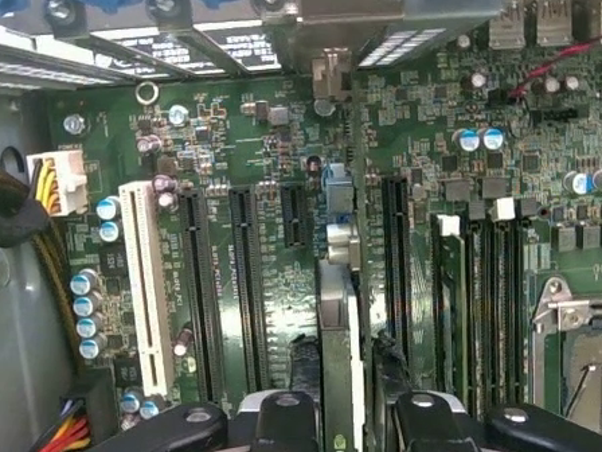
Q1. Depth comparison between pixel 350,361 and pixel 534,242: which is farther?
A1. Pixel 534,242.

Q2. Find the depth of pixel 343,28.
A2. 0.109m.

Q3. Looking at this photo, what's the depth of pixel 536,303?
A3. 0.224m.

